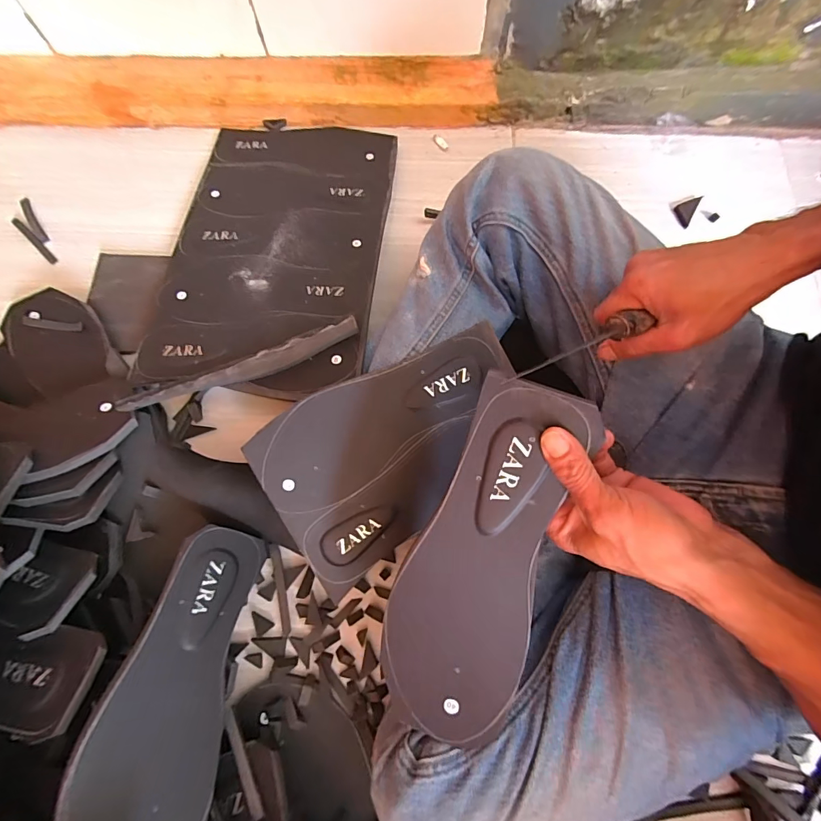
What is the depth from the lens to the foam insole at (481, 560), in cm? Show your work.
Opposite edges: (541, 385), (420, 731)
Physical size parallel to the image plane ≈ 25.1 cm
Size in pixels = √((541 - 420)² + (731 - 385)²) = 367 px
Focal length ≈ 420 px
Depth = focal length · physical size / size in pixels = 420 · 25.1 / 367 = 28.7 cm
